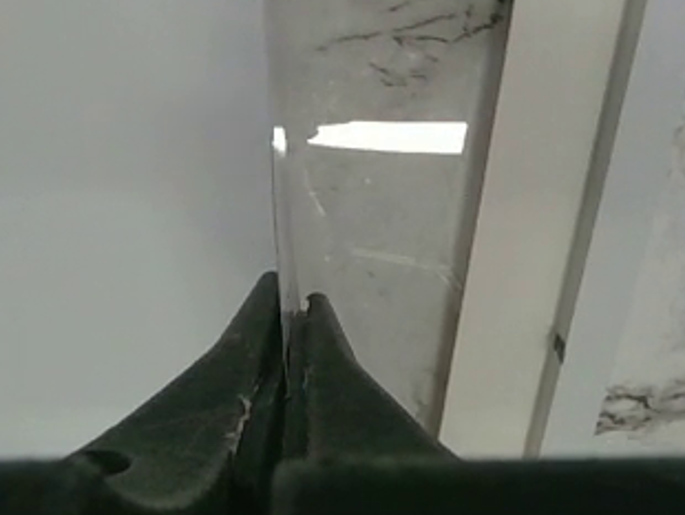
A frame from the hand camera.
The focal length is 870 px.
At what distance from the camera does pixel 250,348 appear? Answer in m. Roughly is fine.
~0.11 m
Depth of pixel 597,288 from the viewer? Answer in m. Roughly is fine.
~0.23 m
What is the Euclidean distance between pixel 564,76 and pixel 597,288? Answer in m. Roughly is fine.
~0.06 m
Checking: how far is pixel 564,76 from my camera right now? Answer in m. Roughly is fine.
~0.20 m
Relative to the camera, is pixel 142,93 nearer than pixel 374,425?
no
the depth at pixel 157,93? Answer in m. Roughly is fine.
~0.19 m
